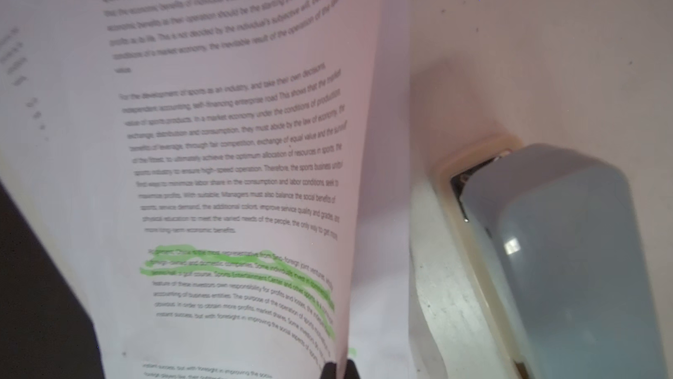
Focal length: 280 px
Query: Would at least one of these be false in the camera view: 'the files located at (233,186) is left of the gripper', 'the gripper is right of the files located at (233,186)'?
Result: No
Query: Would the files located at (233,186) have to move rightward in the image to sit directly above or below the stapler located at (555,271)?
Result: Yes
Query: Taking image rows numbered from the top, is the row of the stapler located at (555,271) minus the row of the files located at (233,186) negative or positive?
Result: Positive
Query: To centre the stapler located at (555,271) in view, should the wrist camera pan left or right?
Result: Right
